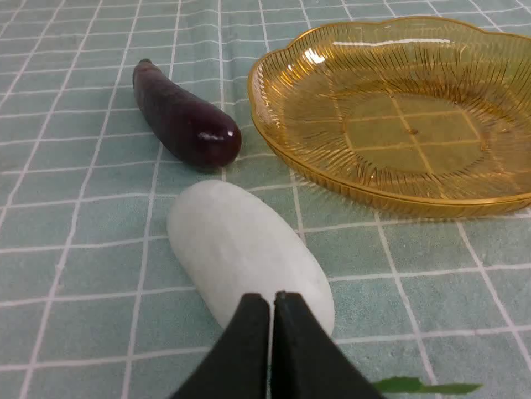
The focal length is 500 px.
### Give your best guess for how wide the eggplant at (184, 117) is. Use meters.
Roughly 0.040 m.

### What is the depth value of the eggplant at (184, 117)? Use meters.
0.327 m or so.

